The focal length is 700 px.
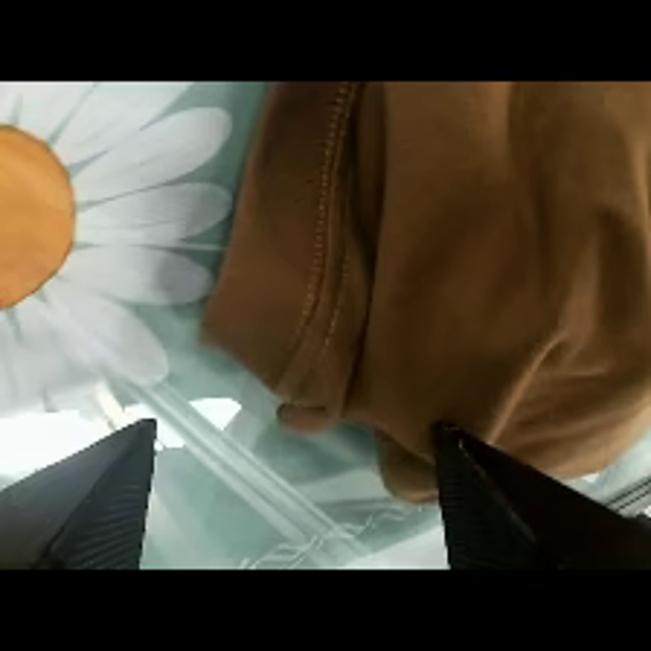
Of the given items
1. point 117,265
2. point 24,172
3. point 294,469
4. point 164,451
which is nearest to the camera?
point 24,172

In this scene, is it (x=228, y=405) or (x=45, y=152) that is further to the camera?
(x=228, y=405)

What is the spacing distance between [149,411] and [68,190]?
6.5 centimetres

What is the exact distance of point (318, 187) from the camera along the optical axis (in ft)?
0.58

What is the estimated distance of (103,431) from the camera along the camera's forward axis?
7.07 inches

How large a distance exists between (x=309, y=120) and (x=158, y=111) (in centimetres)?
3.8

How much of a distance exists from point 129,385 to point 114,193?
1.99 inches

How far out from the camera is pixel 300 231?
0.18m

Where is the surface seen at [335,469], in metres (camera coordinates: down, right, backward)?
(0.048, 0.012, -0.254)

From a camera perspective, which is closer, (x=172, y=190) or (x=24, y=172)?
(x=24, y=172)

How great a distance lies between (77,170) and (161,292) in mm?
39

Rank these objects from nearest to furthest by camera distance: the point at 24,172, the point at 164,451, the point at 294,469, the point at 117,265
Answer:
the point at 24,172, the point at 117,265, the point at 164,451, the point at 294,469

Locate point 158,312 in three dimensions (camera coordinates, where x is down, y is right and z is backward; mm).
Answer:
(-6, -37, -179)

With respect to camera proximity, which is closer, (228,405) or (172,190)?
(172,190)

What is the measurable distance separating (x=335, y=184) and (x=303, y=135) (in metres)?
0.01

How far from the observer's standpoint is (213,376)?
0.20 m

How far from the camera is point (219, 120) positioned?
0.555 feet

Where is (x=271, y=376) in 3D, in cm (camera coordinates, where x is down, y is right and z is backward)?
(1.1, -0.9, -19.0)

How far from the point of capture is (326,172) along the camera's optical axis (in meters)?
0.17

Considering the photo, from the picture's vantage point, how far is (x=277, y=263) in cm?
18.1

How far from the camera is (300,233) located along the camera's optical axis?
0.18 meters

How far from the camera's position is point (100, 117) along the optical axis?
0.486 feet
